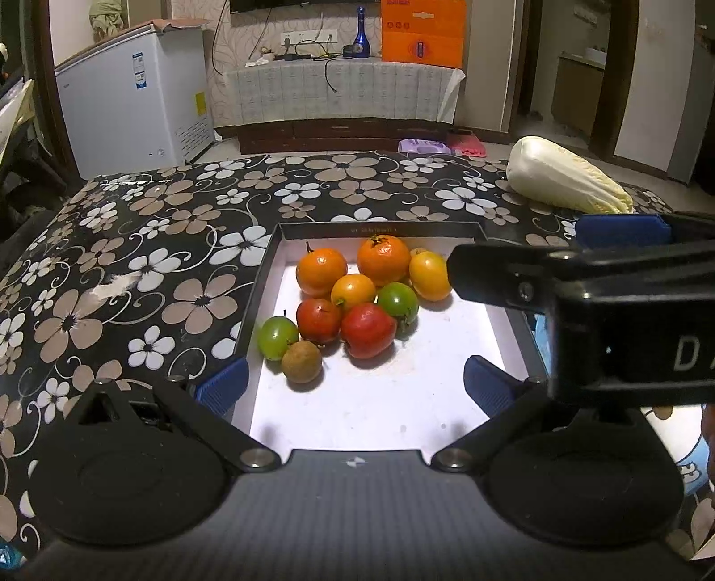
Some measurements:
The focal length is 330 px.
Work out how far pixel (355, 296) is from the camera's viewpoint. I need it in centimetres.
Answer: Pixel (355, 296) sits about 23.1 centimeters away.
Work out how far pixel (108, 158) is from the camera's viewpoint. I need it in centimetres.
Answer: Pixel (108, 158) sits about 145.6 centimeters away.
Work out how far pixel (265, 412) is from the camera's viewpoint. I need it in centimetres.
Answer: Pixel (265, 412) sits about 19.0 centimeters away.
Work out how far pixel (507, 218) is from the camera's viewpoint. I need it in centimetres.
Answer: Pixel (507, 218) sits about 36.9 centimeters away.
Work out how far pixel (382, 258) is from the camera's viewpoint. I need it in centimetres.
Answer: Pixel (382, 258) sits about 25.2 centimeters away.
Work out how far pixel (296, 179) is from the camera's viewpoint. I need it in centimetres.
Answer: Pixel (296, 179) sits about 43.8 centimeters away.
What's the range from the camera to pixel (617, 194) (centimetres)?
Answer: That's 34.9 centimeters.
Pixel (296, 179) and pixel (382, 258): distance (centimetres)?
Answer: Somewhere around 24.4 centimeters.
